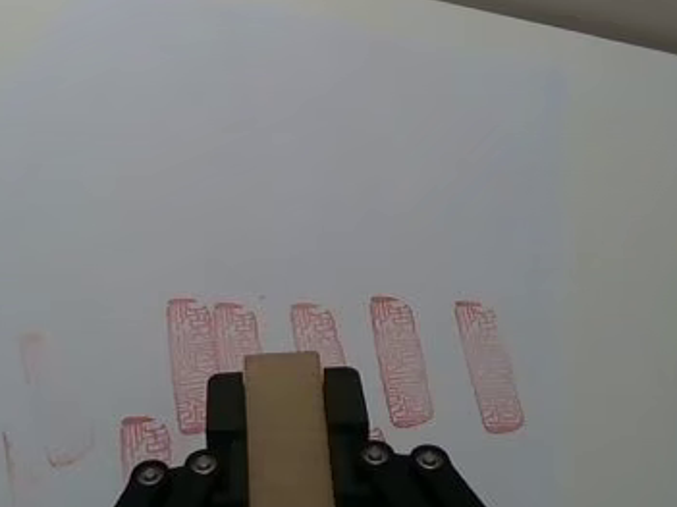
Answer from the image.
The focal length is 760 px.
(1) Find how much deeper the surface at [629, 20] is than the surface at [60, 324] in this image. Give it in centimeters. Format: JSON
Solution: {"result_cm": 11.2}
(2) Which one is deeper in the image, the surface at [442, 467] or the surface at [542, 428]? Format: JSON
Solution: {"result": "surface at [542, 428]"}
(3) How far back from the lens is the surface at [186, 157]? Give it in centimeters. Format: JSON
Solution: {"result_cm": 25.7}
(4) How far does the camera sit from the surface at [199, 205]? Give it in centimeters. Format: JSON
Solution: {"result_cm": 24.6}
(5) What's the distance to the surface at [496, 232] from the camera position? Give it in centimeters. Format: JSON
Solution: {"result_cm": 25.6}
(6) How far would I have to move to get from the surface at [60, 324] to the surface at [442, 467] in a straight line? Give it in centimeters. Format: JSON
Solution: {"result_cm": 11.8}
